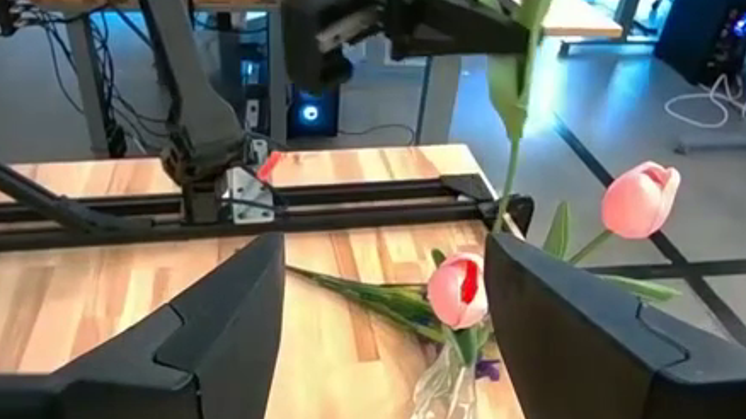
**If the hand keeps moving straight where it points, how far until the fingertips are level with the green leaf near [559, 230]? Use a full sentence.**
Along where the gripper points, the separation between its tips and the green leaf near [559, 230] is 210 mm.

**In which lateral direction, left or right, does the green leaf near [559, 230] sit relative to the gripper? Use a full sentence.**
Aligning the TCP with the green leaf near [559, 230] requires a shift to the right.

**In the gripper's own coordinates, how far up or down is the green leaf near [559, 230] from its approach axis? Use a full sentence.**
The TCP, moving up or down in the gripper frame to center on the green leaf near [559, 230], needs to go 101 mm down.

